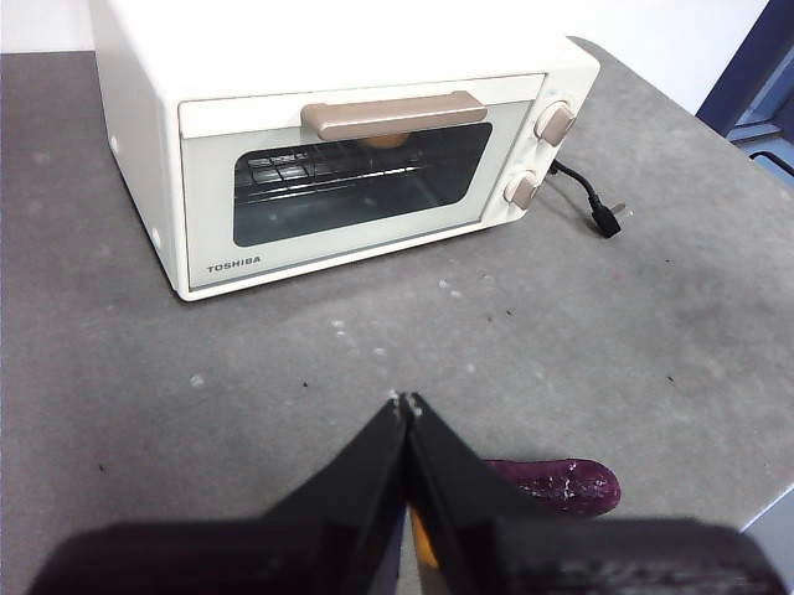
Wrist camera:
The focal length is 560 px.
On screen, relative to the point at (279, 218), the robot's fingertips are lower.
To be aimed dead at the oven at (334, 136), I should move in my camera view up.
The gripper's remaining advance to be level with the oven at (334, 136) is 26 centimetres.
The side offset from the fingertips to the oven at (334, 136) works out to 5 centimetres left.
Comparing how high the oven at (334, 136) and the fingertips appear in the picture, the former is higher.
